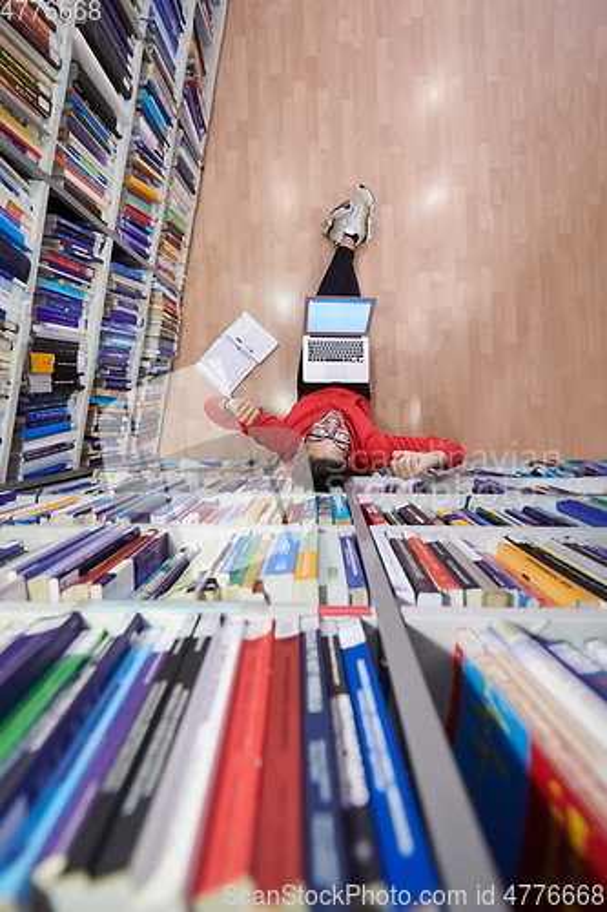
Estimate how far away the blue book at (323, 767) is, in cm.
42.9
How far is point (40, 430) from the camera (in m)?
1.701
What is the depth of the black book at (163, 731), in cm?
44.8
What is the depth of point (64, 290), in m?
1.702
